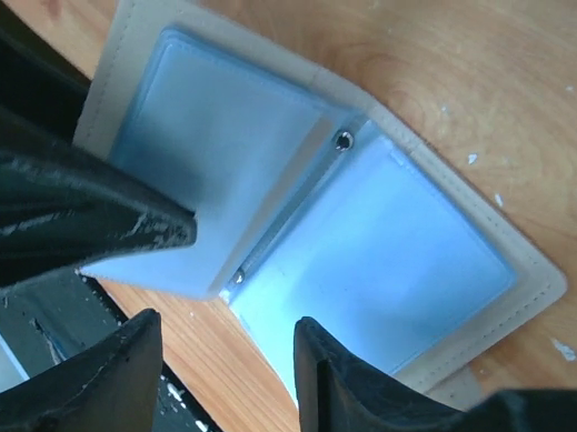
[request] Along the approach direction, how far must the gripper still advance to reach the card holder at x=352, y=239?
(1) 18 mm
(2) 12 mm
(3) 28 mm
(4) 44 mm
[reply] (3) 28 mm
[request] how far sideways is the card holder at x=352, y=239 from the tool tip
(1) left by 42 mm
(2) right by 42 mm
[reply] (2) right by 42 mm
